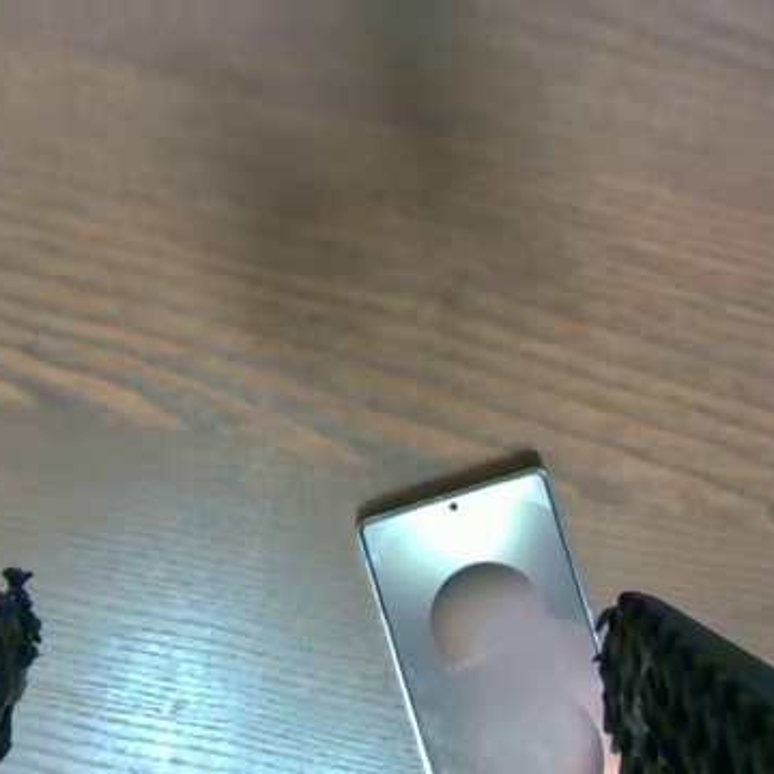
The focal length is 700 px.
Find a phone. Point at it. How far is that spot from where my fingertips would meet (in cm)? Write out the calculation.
Where the fingertips would meet: pixel (311, 634), depth: about 9.5 cm
Phone: pixel (489, 622), depth: about 26.9 cm
Forward = object depth - fingertip depth = 26.9 - 9.5 = 17.4 cm
Right of the fingertips: about 6.7 cm
Down from the fingertips: about 5.7 cm
Distance = sqrt(forward^2 + right^2 + down^2) = sqrt(17.4^2 + 6.7^2 + 5.7^2) = 19.5 cm
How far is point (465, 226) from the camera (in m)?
0.291
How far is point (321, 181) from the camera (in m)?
0.289
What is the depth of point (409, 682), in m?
0.268
